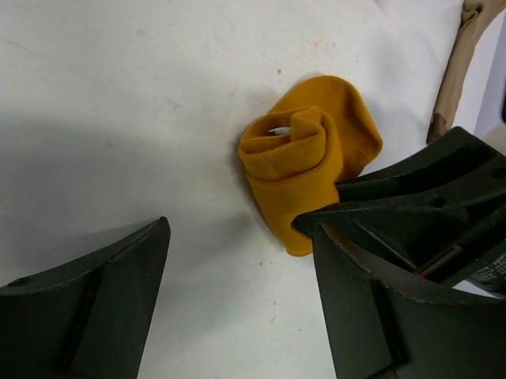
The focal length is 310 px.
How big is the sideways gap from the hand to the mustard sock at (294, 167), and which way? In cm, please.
right 3
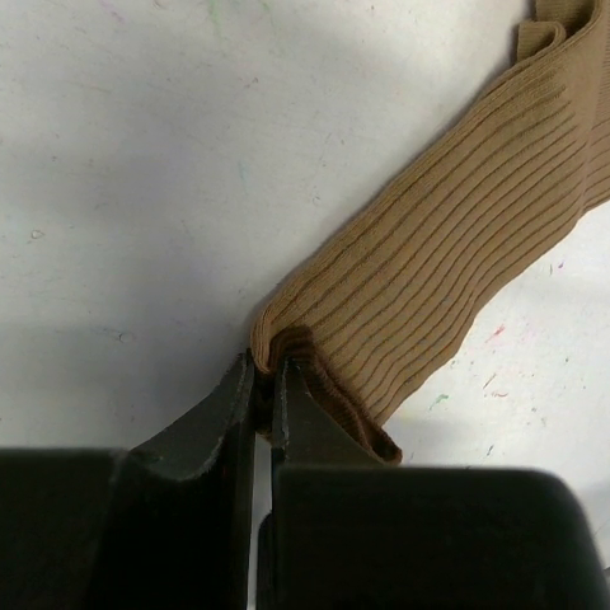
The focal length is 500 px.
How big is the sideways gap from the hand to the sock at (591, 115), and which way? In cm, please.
right 11
